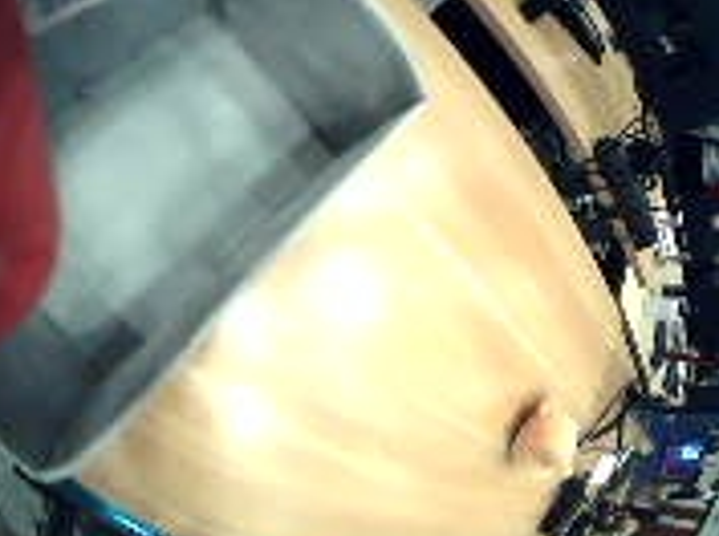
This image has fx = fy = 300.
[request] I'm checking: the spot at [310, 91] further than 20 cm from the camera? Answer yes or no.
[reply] yes
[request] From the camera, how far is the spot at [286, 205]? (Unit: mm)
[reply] approx. 252 mm
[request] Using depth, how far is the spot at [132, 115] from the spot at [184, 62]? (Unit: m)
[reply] approx. 0.074 m
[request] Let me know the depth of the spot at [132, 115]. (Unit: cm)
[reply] approx. 21.6 cm
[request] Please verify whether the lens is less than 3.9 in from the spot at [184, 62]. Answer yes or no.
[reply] no
